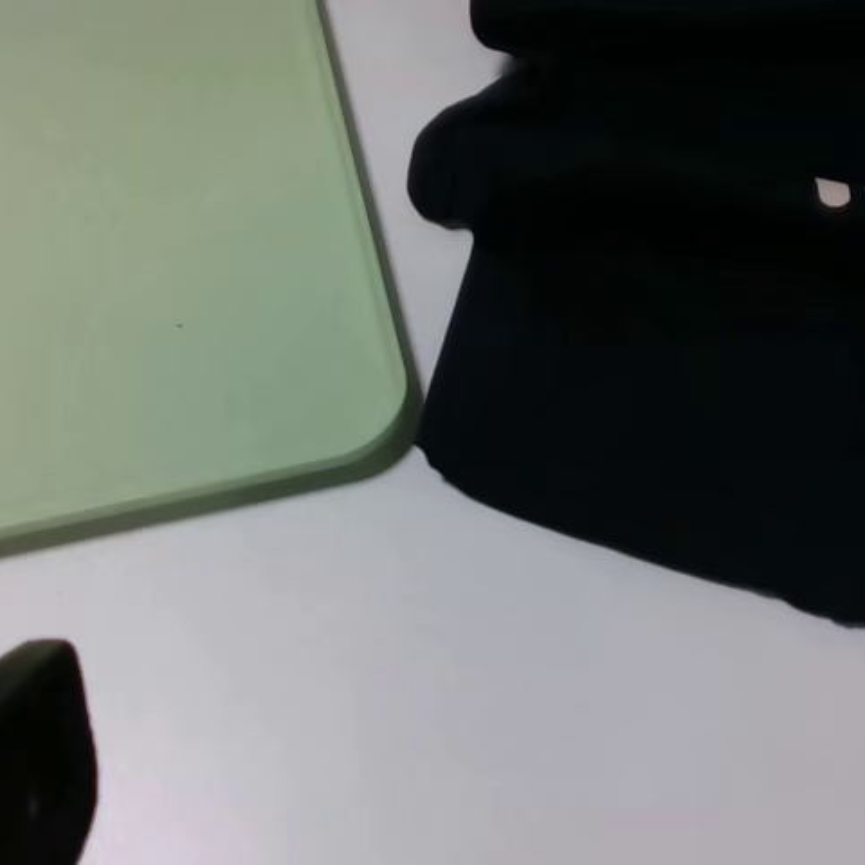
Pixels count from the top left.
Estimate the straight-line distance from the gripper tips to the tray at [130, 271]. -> About 35.8 cm.
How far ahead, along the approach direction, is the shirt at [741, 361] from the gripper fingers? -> About 29.4 cm.
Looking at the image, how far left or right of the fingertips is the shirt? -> Right 9.2 cm.
